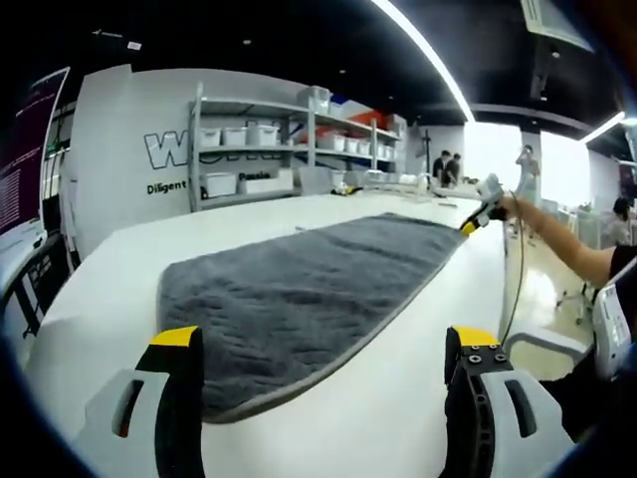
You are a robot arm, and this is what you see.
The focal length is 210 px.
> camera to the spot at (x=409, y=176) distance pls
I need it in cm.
120.8
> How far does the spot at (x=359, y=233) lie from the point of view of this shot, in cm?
51.3
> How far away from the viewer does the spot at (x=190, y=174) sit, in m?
2.160
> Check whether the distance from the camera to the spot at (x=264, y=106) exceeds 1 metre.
Yes.
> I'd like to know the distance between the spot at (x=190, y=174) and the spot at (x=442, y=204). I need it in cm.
264.0
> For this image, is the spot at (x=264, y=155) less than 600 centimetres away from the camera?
Yes.
